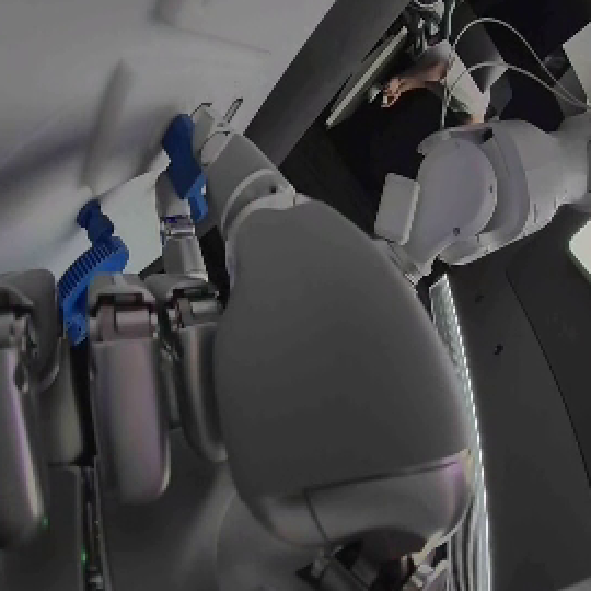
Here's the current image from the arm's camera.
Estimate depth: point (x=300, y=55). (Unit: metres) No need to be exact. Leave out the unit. 0.22
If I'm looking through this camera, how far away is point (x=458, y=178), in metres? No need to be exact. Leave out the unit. 0.23
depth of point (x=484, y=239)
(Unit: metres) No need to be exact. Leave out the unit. 0.26
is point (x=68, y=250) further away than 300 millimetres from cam no
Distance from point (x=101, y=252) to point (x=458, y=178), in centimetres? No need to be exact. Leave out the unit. 28
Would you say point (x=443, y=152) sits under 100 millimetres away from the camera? no
